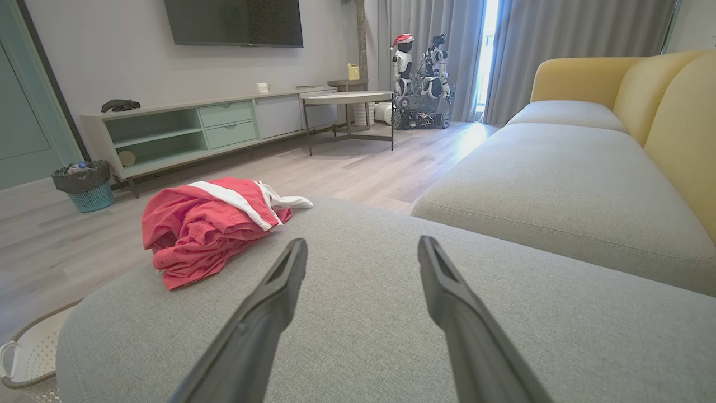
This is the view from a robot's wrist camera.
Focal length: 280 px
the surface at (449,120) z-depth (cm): 344
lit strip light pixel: Not in view.
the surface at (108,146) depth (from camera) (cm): 154
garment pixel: (210,224)
